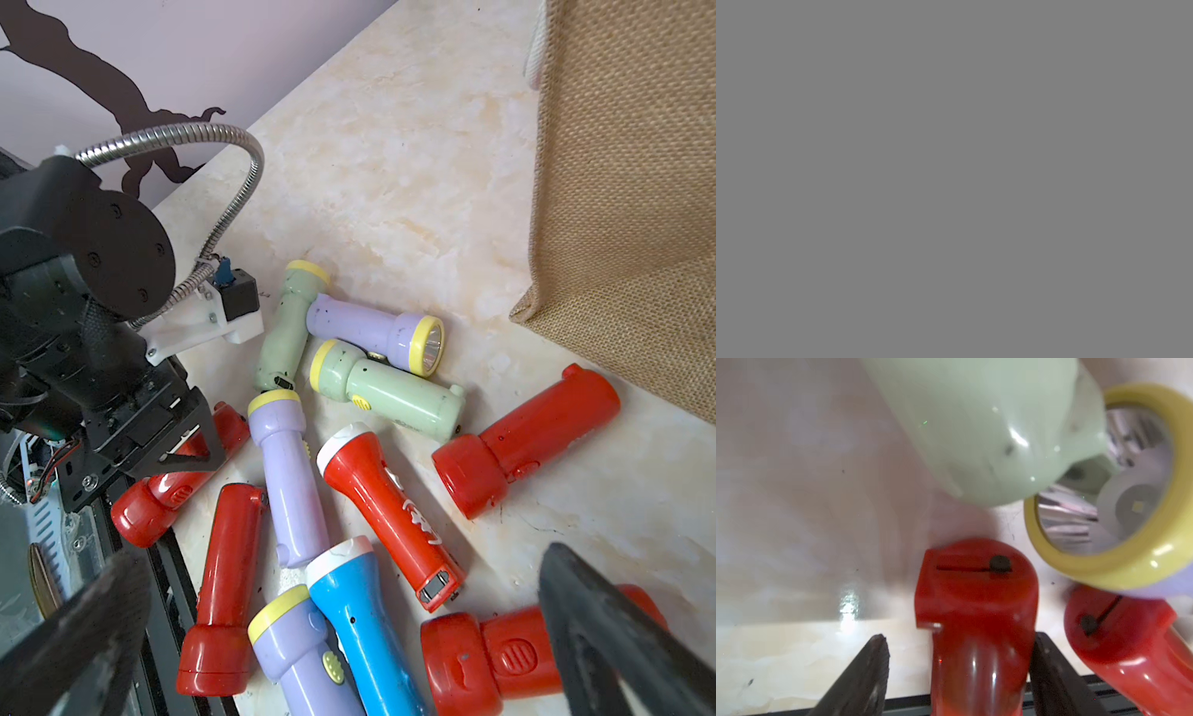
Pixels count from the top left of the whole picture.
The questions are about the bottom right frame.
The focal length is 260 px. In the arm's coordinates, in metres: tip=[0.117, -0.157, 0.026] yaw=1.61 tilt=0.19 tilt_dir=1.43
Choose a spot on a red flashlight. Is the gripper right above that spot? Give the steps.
Red flashlight: pixel (976, 604)
Spot straight below the gripper: (955, 652)
Error right in the image: about 0.003 m
Error up in the image: about 0.036 m
Image right, in the arm's axes = (cos(yaw), sin(yaw)) = (cos(1.61), sin(1.61)) = (-0.039, 0.999)
Image up, in the arm's axes = (-sin(yaw), cos(yaw)) = (-0.999, -0.039)
Move = error right * image right + error up * image up = 0.003 * (-0.039, 0.999) + 0.036 * (-0.999, -0.039) = (-0.036, 0.002) m
Goal = tip + move = (0.117, -0.157) + (-0.036, 0.002) = (0.081, -0.155) m
Distance to move = sqrt((-0.036)^2 + 0.002^2) = 0.036 m
Lined up (within 0.02 m)? 0.036 >= 0.02, so no
